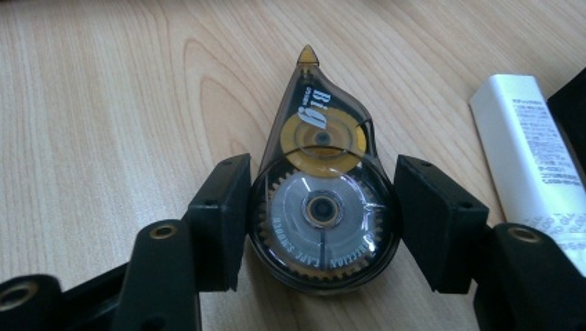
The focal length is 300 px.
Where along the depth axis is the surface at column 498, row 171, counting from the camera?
around 11.9 cm
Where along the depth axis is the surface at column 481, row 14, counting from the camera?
around 17.5 cm
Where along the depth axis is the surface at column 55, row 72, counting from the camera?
around 14.5 cm
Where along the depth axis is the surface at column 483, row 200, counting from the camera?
around 12.2 cm
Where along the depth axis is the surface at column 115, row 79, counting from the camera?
around 14.4 cm
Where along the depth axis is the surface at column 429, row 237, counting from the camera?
around 7.7 cm
